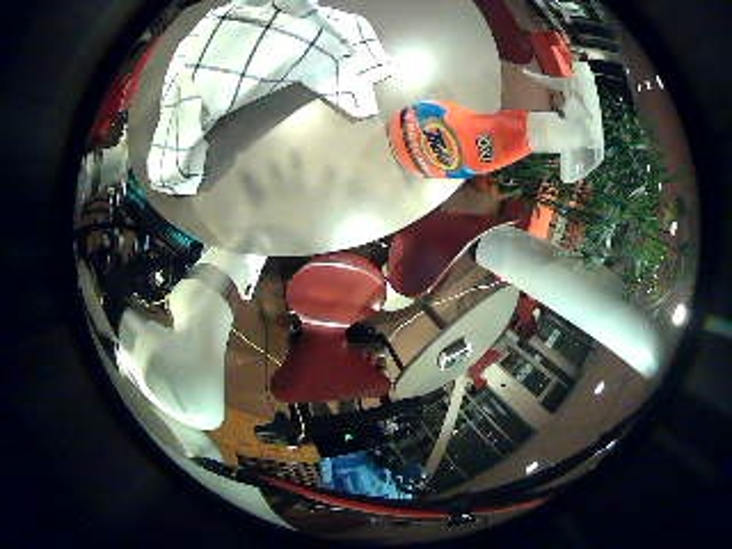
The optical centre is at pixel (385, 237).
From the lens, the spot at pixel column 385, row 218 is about 0.322 m away.
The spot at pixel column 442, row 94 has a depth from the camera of 0.291 m.
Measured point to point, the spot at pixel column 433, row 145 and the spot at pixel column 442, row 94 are 0.204 m apart.
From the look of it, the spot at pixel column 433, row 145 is 0.197 m from the camera.
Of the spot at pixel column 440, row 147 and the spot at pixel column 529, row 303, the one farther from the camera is the spot at pixel column 529, row 303.
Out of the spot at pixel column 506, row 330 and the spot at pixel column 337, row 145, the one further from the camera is the spot at pixel column 506, row 330.
